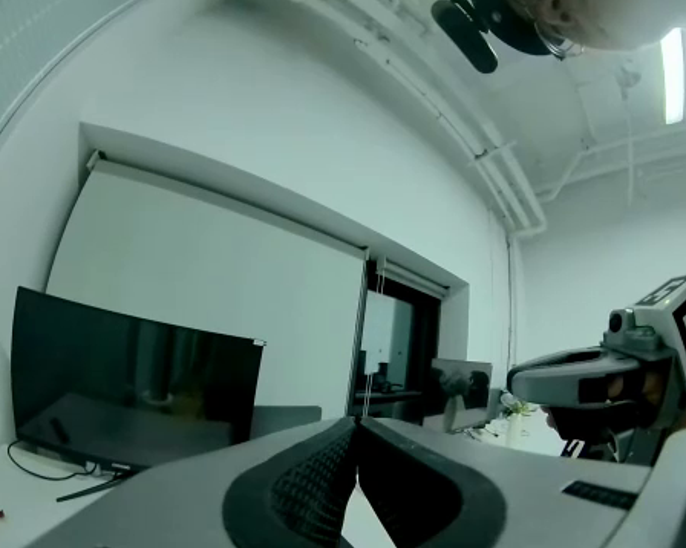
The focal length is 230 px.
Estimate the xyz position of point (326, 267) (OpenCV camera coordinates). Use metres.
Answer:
(-0.079, -0.035, 1.131)

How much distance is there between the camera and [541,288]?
2.314 m

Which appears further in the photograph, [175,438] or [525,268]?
[525,268]

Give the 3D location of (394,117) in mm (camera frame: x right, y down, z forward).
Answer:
(361, -1171, 1554)

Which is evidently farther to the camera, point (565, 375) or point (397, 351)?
point (397, 351)

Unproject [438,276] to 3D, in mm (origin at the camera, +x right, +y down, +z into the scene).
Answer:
(689, 6, 1591)

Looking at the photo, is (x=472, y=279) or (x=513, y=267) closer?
(x=472, y=279)

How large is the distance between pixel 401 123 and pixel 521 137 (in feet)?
5.387

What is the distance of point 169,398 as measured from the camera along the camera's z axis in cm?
40.7

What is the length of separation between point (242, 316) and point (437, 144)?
2052 mm

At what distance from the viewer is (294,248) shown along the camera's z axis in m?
1.050

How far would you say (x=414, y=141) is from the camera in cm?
162.9

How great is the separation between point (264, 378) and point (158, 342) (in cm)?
52.5

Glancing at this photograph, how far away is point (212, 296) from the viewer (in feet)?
2.679

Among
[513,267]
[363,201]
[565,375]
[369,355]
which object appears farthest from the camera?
[513,267]

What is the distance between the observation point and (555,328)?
2.038 m

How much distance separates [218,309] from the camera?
2.690 feet

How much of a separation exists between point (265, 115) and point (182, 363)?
1.043m

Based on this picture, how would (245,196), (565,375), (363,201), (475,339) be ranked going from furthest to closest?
(475,339)
(363,201)
(245,196)
(565,375)

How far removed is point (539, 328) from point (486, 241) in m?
1.349

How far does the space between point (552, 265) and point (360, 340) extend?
9.141 feet

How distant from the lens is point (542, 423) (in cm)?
129.8

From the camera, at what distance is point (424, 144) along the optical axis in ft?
5.656
